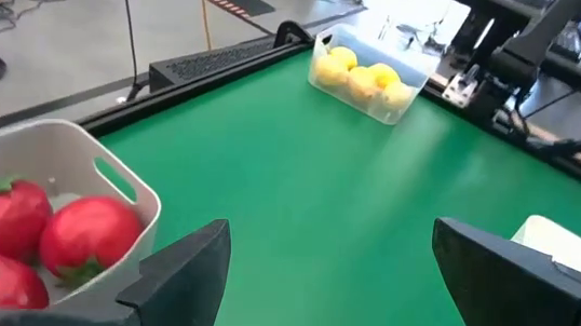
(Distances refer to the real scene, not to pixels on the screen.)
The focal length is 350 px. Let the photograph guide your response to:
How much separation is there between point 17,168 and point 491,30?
1.303 meters

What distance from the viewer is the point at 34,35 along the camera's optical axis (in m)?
2.054

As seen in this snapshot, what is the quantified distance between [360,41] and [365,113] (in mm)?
168

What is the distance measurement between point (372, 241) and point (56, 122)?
326mm

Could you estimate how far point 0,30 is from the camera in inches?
78.43

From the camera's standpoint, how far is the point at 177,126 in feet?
1.498

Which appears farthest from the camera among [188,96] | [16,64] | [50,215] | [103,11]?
[103,11]

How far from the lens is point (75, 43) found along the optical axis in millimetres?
2112

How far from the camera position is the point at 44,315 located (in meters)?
0.041

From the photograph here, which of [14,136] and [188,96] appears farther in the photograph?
[188,96]

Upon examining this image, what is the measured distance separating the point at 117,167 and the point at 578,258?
18.23 inches

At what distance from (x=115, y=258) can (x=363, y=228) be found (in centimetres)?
26.4

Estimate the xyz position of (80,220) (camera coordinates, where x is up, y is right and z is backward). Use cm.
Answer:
(-4.1, -14.9, -24.8)

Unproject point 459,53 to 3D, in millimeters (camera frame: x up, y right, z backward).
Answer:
(1090, 1684, -3481)

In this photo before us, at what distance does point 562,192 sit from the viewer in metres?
0.594

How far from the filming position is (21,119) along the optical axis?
5.118 feet

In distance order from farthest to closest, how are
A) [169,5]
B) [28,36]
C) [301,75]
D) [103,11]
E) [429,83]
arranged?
[169,5] → [103,11] → [28,36] → [429,83] → [301,75]

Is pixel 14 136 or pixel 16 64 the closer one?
pixel 14 136

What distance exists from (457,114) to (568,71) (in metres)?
0.716

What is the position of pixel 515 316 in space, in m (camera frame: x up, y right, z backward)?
(-0.032, 0.047, -0.070)

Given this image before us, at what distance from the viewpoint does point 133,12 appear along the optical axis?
2.627 m

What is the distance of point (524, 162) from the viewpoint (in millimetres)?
638

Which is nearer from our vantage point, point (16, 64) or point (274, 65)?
point (274, 65)
